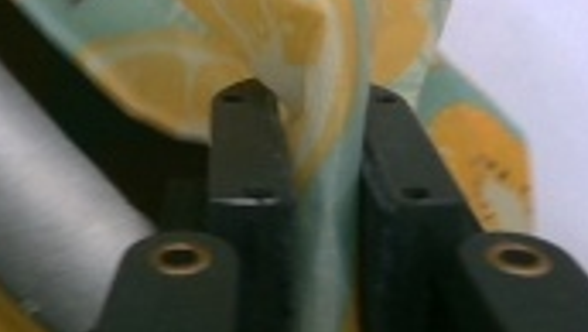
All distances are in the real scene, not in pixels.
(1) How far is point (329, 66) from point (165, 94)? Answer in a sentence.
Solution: The segment joining point (329, 66) and point (165, 94) has a length of 3.6 cm.
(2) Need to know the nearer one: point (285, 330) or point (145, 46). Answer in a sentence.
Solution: Of point (145, 46) and point (285, 330), the one nearer the lens is point (285, 330).
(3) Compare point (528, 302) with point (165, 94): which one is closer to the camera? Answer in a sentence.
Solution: From the camera's viewpoint, the closer of point (528, 302) and point (165, 94) is point (528, 302).
